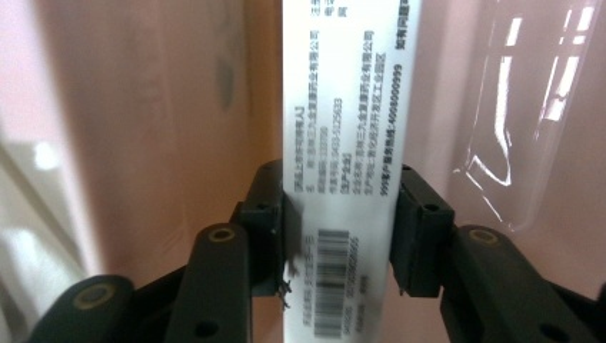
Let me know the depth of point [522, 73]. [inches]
5.7 inches
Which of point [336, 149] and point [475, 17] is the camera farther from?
Point [475, 17]
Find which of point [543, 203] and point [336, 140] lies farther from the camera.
Point [543, 203]
